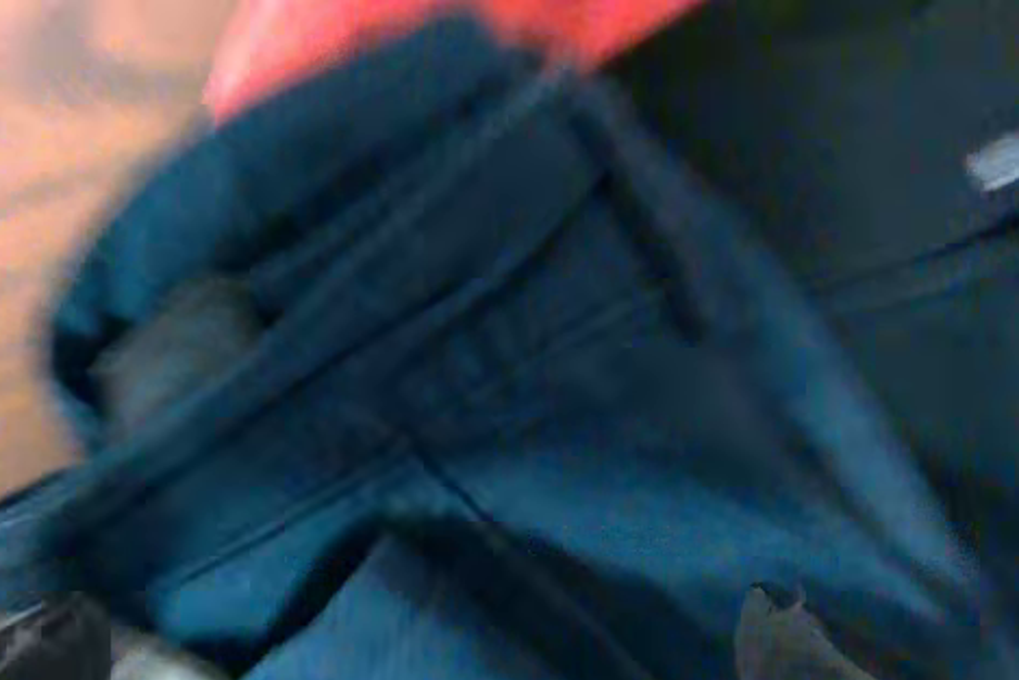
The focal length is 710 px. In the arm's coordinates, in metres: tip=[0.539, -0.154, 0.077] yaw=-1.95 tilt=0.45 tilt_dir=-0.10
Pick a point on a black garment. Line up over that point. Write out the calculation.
Black garment: pixel (902, 153)
Where the gripper would land: (463, 527)
Error right in the image ≈ 0.099 m
Error up in the image ≈ 0.088 m
Image right, in the arm's axes = (cos(yaw), sin(yaw)) = (cos(-1.95), sin(-1.95)) = (-0.370, -0.929)
Image up, in the arm's axes = (-sin(yaw), cos(yaw)) = (0.929, -0.370)
Move = error right · image right + error up · image up = 0.099 · (-0.370, -0.929) + 0.088 · (0.929, -0.370) = (0.045, -0.125) m
Goal = tip + move = (0.539, -0.154) + (0.045, -0.125) = (0.584, -0.279) m
Distance to move = √(0.045² + (-0.125)²) = 0.133 m
Lined up before the move (within 0.02 m)? 0.133 ≥ 0.02, so no
